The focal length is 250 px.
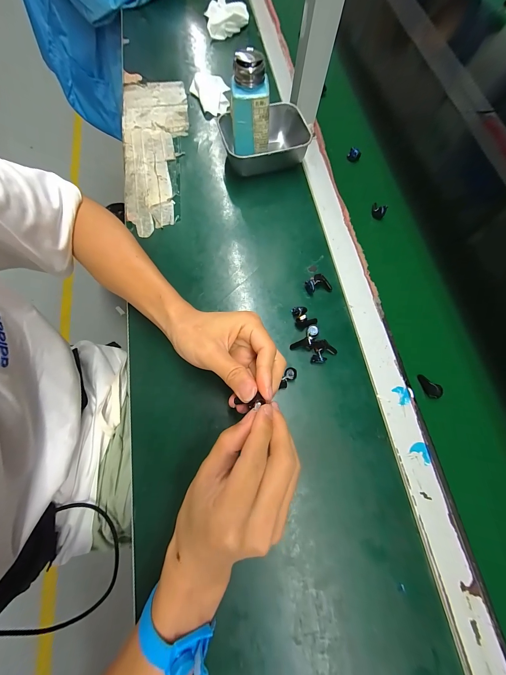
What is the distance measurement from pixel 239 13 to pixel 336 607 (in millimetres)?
1013

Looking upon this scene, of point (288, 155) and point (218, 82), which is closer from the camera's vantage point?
point (288, 155)

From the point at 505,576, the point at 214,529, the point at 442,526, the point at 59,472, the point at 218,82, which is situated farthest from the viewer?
the point at 218,82

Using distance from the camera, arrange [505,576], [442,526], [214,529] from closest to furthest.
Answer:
[214,529] → [442,526] → [505,576]

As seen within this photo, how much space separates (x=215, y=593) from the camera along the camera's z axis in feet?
0.650

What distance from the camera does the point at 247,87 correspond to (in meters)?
0.324

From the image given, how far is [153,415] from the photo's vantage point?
1.009 feet

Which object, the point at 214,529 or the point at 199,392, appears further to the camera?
the point at 199,392

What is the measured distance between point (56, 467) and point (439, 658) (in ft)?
1.479

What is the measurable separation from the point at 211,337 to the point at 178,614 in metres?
0.214

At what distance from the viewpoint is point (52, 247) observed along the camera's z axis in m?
0.283

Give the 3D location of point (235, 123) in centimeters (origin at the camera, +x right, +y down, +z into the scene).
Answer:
(-2.6, -31.0, 36.3)

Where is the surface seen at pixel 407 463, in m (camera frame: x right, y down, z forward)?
(0.176, 0.143, 0.286)

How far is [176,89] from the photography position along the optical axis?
0.489m

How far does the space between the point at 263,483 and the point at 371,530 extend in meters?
0.183

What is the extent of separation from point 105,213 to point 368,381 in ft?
1.291

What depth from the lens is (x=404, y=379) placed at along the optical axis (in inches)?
12.48

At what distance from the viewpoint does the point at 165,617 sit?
0.608ft

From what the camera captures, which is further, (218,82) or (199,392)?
(218,82)

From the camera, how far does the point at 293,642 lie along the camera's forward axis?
9.30 inches

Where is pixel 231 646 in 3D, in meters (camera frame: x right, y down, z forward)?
(-0.020, 0.290, 0.235)

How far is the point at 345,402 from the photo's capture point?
30.5 cm

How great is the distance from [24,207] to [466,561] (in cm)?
57.0
